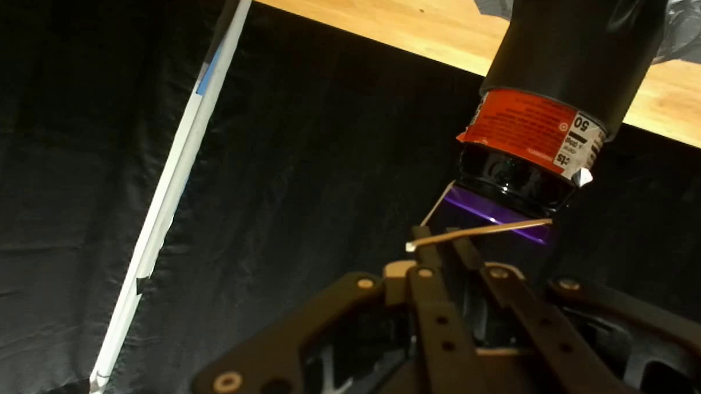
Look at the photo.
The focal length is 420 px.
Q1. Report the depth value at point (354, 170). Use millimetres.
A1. 801

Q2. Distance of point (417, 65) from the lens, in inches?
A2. 29.2

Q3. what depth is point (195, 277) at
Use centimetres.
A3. 95.6

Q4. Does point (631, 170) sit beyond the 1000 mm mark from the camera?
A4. no

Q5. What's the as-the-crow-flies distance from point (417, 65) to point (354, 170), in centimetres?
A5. 22.0

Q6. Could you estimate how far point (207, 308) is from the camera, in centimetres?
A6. 94.7

